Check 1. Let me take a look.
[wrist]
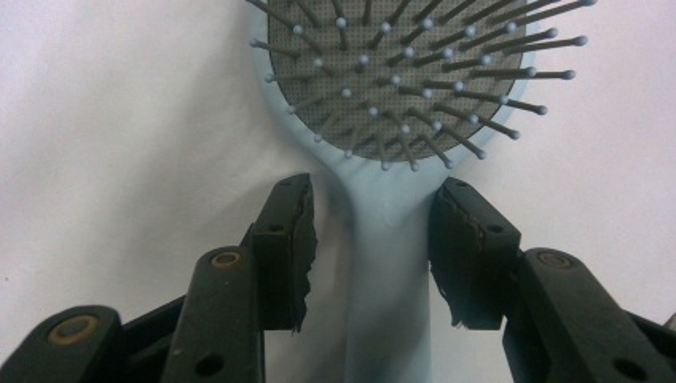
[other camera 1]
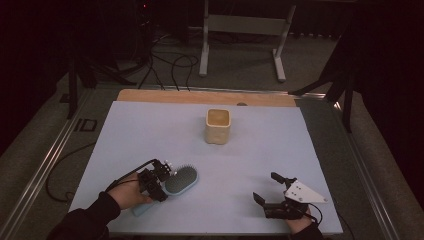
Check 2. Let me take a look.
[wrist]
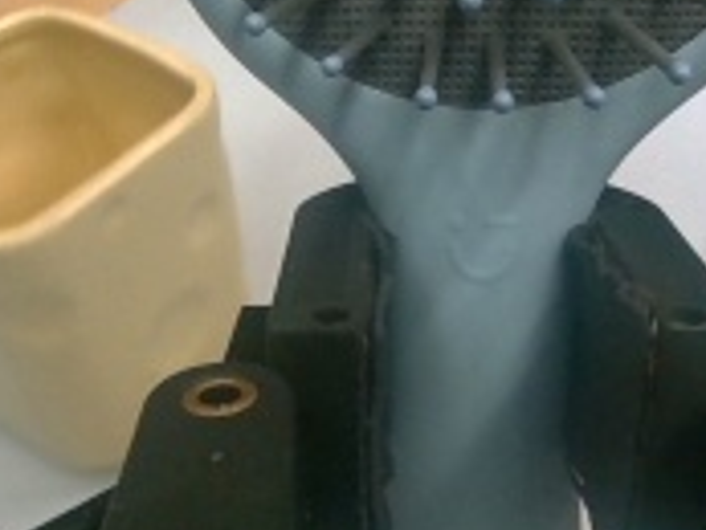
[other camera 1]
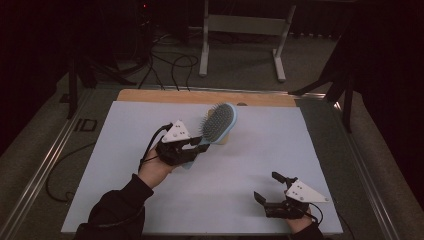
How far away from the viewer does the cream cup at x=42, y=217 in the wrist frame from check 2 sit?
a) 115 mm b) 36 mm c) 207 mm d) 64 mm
c) 207 mm
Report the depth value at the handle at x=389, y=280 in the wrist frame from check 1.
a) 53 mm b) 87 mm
b) 87 mm
